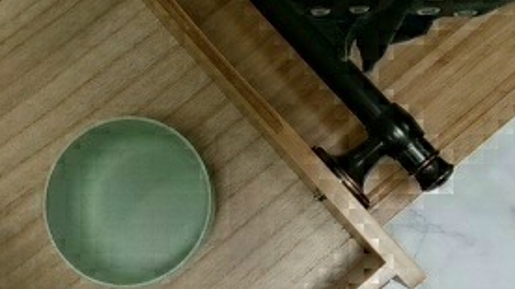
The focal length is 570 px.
### A card covers exactly one half of the image, right or left. Which half must it be if the handle is showing?
left

### To tow the handle closer to the centre of the photo, which side of it should the rope be tied to, right or left?
left

